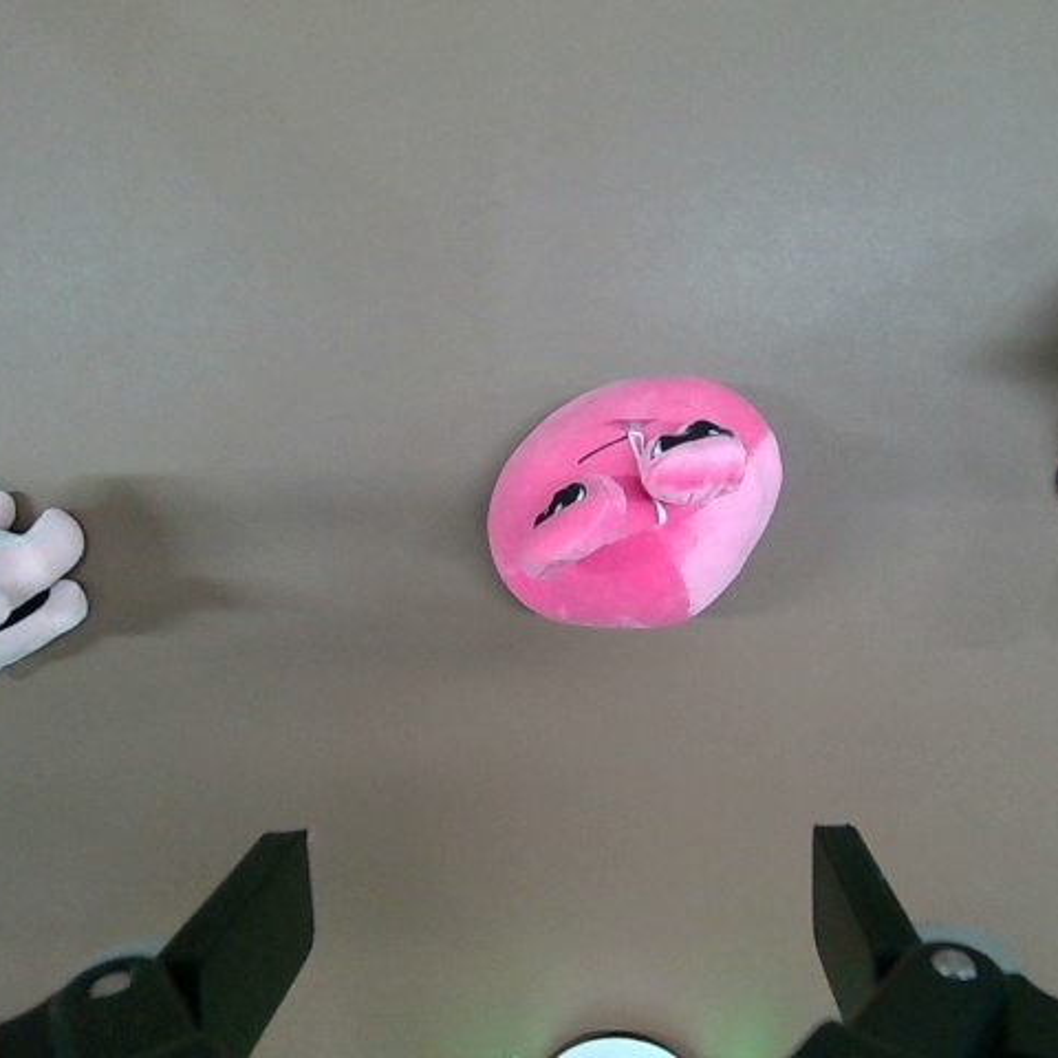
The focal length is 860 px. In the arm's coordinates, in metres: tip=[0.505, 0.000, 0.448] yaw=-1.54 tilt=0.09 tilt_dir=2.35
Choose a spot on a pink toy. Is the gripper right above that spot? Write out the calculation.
Pink toy: at (633, 525)
Spot straight below the gripper: (632, 541)
Gap right in the picture: about 0.001 m
Gap up in the picture: about 0.011 m
Picture right, in the arm's axes = (cos(yaw), sin(yaw)) = (cos(-1.54), sin(-1.54)) = (0.031, -1.000)
Picture up, in the arm's axes = (-sin(yaw), cos(yaw)) = (1.000, 0.031)
Move = gap right * picture right + gap up * picture up = 0.001 * (0.031, -1.000) + 0.011 * (1.000, 0.031) = (0.011, -0.001) m
Goal = tip + move = (0.505, 0.000) + (0.011, -0.001) = (0.516, -0.001) m
Length of the move = sqrt(0.011^2 + (-0.001)^2) = 0.011 m
Lined up (within 0.02 m)? 0.011 < 0.02, so yes
